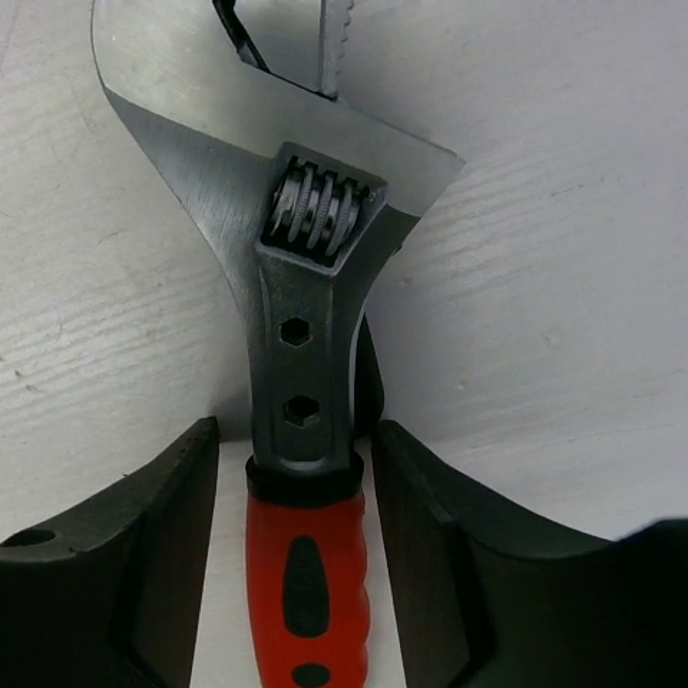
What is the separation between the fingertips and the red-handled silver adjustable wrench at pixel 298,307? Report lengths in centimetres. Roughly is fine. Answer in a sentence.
The Euclidean distance from the gripper fingertips to the red-handled silver adjustable wrench at pixel 298,307 is 5 centimetres.
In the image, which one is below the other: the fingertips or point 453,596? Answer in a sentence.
In the image, point 453,596 is below the fingertips.
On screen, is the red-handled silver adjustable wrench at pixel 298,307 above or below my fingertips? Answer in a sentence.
In the picture, the red-handled silver adjustable wrench at pixel 298,307 is above the fingertips.
